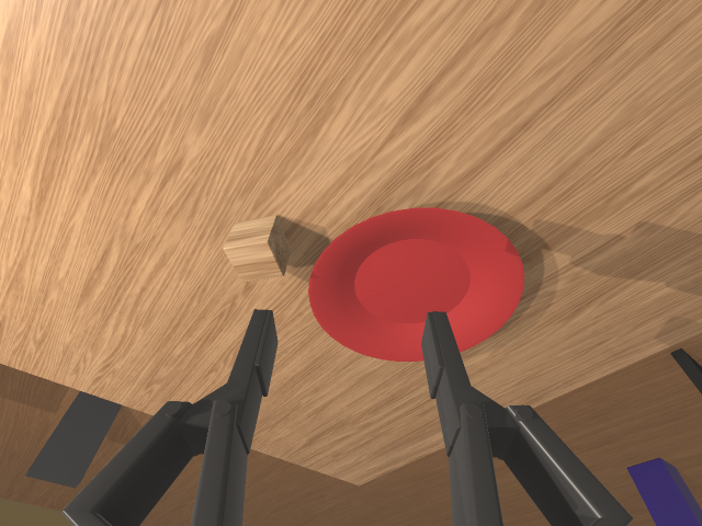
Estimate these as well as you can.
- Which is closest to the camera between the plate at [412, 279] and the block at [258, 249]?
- the block
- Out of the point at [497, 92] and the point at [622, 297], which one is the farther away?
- the point at [622, 297]
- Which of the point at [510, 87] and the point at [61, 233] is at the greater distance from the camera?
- the point at [61, 233]
